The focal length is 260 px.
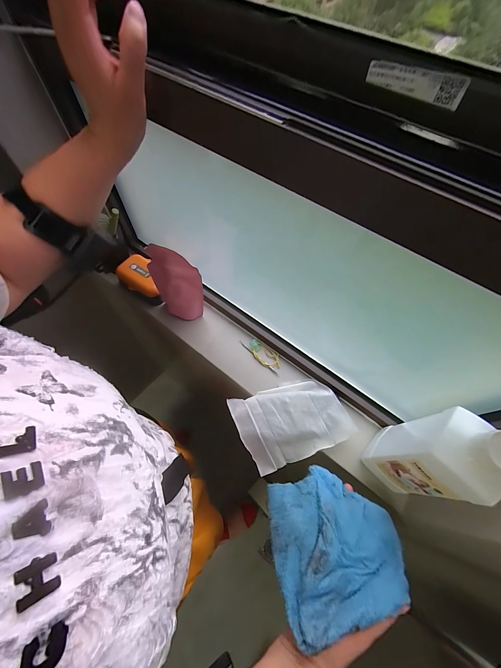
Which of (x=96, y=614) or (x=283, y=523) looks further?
(x=283, y=523)

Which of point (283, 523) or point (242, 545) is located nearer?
point (283, 523)

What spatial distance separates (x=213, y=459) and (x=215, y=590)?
19.47 inches

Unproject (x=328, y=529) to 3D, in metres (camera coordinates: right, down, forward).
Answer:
(0.101, 0.253, 0.333)

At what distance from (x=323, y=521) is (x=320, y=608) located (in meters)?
0.084

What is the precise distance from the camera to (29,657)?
0.124m

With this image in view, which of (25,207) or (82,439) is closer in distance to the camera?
(82,439)

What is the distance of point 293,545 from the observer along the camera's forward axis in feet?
1.086

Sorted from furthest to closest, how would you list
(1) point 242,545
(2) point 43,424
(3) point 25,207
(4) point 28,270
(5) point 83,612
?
(1) point 242,545, (4) point 28,270, (3) point 25,207, (2) point 43,424, (5) point 83,612

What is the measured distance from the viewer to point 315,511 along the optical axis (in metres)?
0.349

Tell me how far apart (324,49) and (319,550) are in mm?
533

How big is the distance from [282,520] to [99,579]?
9.94 inches

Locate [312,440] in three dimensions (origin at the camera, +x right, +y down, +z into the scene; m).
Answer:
(0.112, 0.194, 0.468)

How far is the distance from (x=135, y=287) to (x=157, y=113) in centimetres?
35.0

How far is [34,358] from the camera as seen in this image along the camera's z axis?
21.6cm

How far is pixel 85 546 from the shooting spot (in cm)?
16.2

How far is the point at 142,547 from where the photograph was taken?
19.3cm

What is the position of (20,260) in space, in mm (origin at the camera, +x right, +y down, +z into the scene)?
(-283, -90, 317)

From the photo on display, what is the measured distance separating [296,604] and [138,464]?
267 mm

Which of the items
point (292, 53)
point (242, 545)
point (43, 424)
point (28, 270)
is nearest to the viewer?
point (43, 424)

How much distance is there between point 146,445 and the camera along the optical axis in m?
0.259

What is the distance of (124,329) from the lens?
1203 millimetres

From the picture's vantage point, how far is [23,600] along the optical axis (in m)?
0.130
